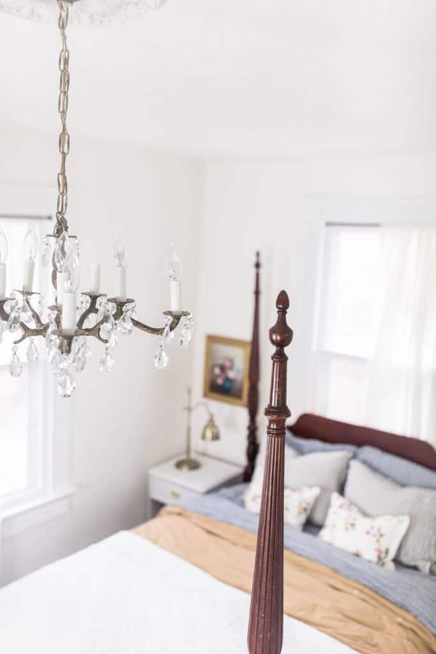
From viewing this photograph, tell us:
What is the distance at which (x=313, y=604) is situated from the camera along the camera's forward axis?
268 cm

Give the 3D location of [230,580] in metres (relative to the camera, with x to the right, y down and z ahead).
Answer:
(0.05, 1.12, 2.84)

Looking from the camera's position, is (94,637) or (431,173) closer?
(94,637)

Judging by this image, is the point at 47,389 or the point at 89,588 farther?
the point at 47,389

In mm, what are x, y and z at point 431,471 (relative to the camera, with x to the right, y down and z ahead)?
(1126, 760, 3400)

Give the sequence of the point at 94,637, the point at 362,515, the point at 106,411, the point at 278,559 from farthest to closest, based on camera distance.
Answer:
the point at 106,411 → the point at 362,515 → the point at 94,637 → the point at 278,559

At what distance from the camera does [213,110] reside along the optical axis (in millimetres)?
2801

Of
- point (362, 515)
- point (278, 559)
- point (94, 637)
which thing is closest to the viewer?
point (278, 559)

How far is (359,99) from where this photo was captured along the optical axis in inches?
96.0

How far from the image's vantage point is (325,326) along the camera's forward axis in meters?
3.83

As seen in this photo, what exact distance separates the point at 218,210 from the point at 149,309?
84cm

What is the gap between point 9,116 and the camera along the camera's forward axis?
290cm

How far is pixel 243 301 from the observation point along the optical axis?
4.20 metres

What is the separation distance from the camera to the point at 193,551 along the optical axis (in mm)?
3094

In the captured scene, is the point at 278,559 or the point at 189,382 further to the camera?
the point at 189,382

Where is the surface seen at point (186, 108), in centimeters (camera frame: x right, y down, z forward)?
(-14, -94, 276)

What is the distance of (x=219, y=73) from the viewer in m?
2.23

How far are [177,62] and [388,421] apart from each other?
7.60 ft

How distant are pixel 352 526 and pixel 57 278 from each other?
7.03 feet

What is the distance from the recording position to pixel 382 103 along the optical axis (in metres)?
2.48

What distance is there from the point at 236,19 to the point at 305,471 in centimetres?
247

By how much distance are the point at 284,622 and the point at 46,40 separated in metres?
2.29

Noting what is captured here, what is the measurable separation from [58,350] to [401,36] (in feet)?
4.11
